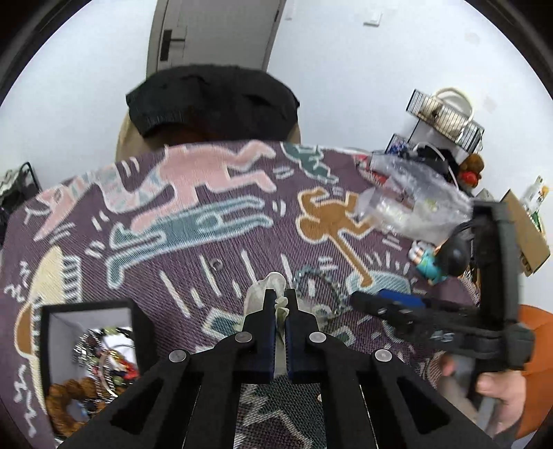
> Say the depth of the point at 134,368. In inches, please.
Close to 5.0 inches.
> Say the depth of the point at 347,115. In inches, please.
Close to 34.8 inches.
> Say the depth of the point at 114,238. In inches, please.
Close to 8.3 inches.
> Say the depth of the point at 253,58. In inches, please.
Close to 44.9 inches.
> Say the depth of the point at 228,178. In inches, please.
Close to 13.2 inches.
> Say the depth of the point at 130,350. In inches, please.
Close to 5.5 inches.
